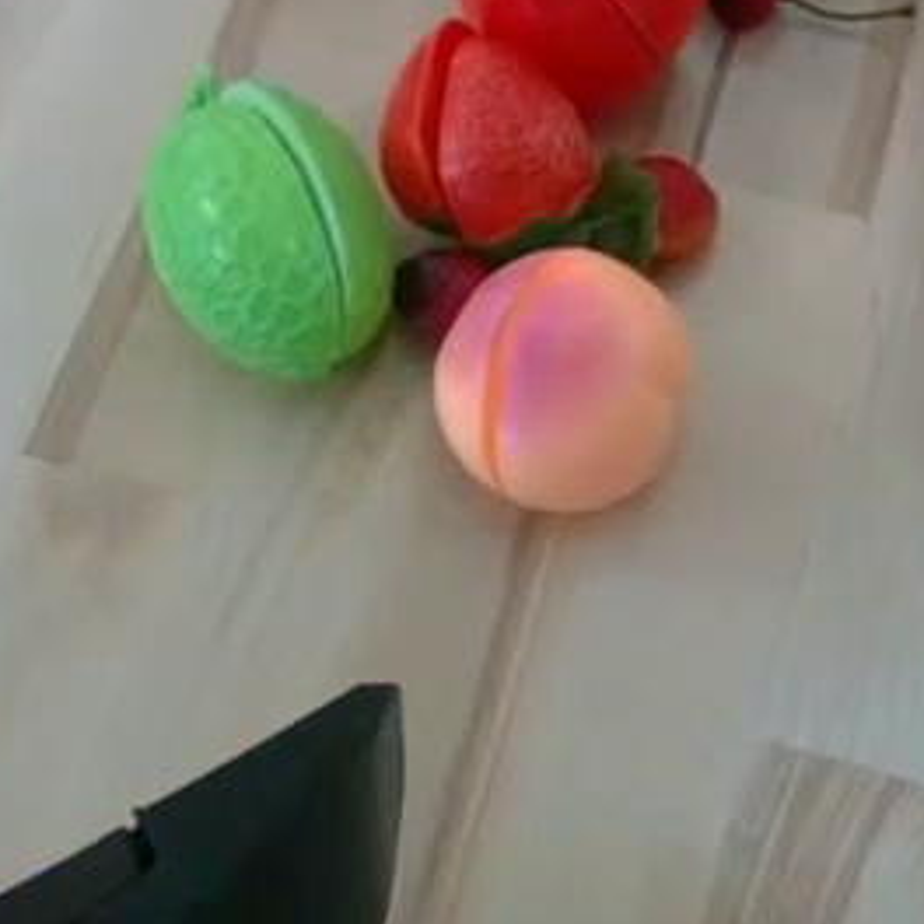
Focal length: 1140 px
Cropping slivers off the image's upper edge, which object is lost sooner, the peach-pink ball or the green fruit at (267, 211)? the green fruit
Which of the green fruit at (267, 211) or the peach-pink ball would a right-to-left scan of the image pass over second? the green fruit
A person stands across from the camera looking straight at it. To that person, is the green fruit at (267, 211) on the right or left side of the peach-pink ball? right
